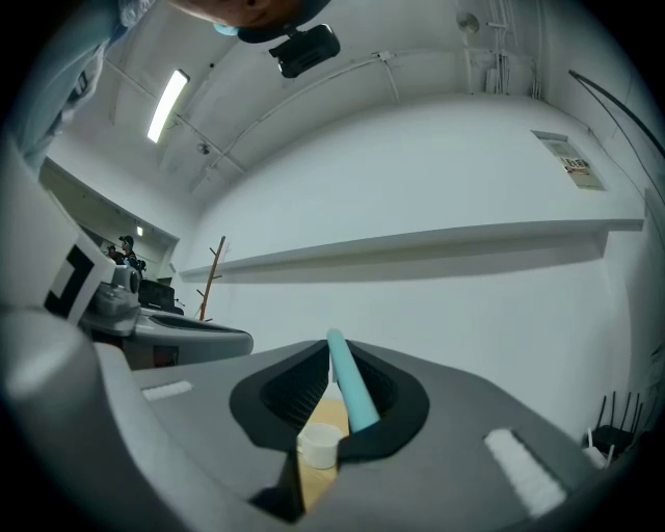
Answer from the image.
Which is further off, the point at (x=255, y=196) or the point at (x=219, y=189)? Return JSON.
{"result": "point at (x=219, y=189)"}
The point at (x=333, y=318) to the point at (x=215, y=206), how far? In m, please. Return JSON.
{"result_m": 2.87}
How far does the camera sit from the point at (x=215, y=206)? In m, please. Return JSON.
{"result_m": 2.28}
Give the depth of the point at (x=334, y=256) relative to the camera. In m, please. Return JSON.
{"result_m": 0.88}
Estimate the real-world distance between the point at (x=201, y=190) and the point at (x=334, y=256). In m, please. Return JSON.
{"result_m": 3.54}
